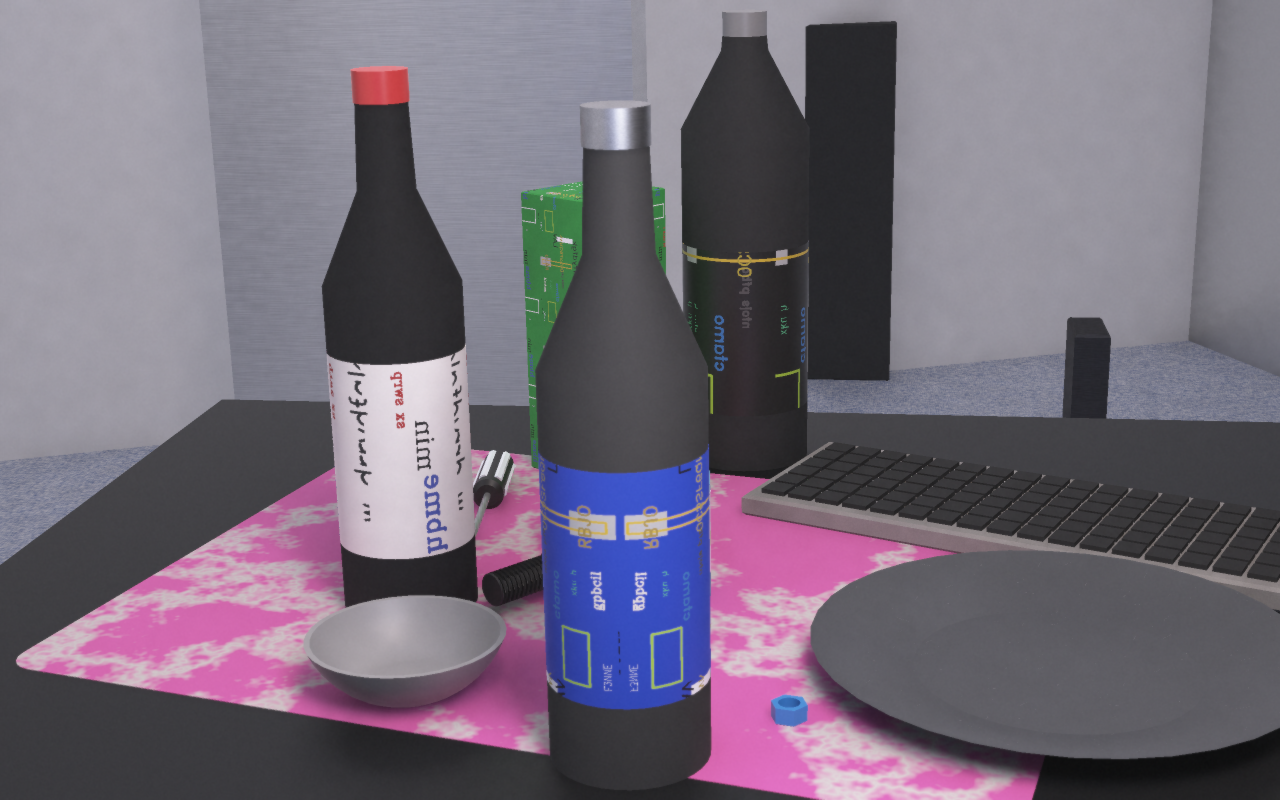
**Am I right that the screwdriver at <492, 482> is closer to the camera than the plate at <1056, 653>, or not? Answer yes or no.**
no

**How far off is the bottle at <624, 489> from the plate at <1056, 653>?**
29.0 centimeters

**Taking 200 centimeters as the threshold, is the bottle at <624, 489> beyond it from the camera? Answer yes or no.**
no

**How far off is the nut at <789, 710> from whoever took this picture?**
82.4 centimeters

**Which sits in front relative to the camera, the point at <644, 673> or the point at <830, 401>?**
the point at <644, 673>

